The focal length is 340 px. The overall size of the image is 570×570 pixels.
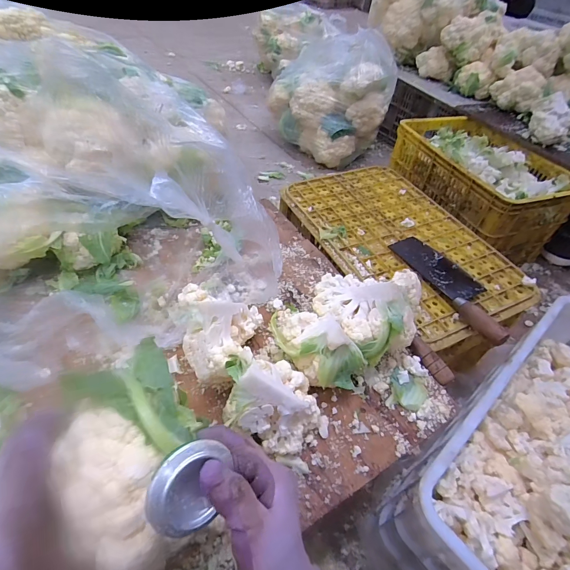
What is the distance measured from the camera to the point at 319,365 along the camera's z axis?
1.437ft

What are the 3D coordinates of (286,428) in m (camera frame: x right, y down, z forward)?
(0.001, 0.165, 0.395)

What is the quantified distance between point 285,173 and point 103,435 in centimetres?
135.5

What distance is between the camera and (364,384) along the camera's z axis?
0.491 m

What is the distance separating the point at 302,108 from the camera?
1.440 metres

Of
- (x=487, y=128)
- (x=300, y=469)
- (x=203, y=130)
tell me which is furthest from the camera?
(x=487, y=128)

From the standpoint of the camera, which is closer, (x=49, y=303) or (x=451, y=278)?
(x=49, y=303)

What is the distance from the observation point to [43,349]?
46.2 cm

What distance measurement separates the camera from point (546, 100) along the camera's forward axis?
1321 millimetres

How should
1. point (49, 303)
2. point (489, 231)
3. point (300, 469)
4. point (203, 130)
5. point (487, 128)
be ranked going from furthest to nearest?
point (487, 128) → point (489, 231) → point (203, 130) → point (49, 303) → point (300, 469)

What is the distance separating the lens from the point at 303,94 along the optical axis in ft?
4.705

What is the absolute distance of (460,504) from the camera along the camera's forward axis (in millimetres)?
448

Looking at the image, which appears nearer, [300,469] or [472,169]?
[300,469]

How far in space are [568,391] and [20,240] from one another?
0.921 m

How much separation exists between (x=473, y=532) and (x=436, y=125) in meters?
1.277

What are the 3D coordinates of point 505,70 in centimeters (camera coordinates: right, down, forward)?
(93.7, -91.5, 146.2)

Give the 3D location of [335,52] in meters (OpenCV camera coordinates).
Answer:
(0.214, -0.992, 1.464)

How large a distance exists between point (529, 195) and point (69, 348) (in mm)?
1190

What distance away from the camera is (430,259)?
68.6 cm

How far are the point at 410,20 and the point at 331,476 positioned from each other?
200.9 cm

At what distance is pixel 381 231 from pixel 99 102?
0.561 m

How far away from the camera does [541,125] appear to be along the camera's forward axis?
1.262 m

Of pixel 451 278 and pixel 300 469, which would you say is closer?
pixel 300 469
